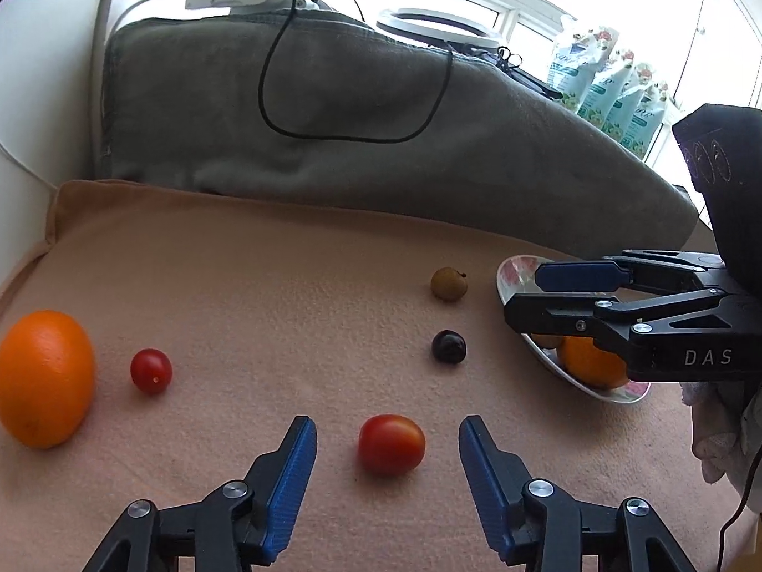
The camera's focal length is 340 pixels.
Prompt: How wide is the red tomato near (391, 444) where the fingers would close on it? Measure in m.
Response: 0.032 metres

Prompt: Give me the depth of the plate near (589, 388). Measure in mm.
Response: 219 millimetres

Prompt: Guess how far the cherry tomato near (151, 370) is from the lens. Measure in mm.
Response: 144 millimetres

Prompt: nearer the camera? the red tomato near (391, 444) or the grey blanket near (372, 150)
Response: the red tomato

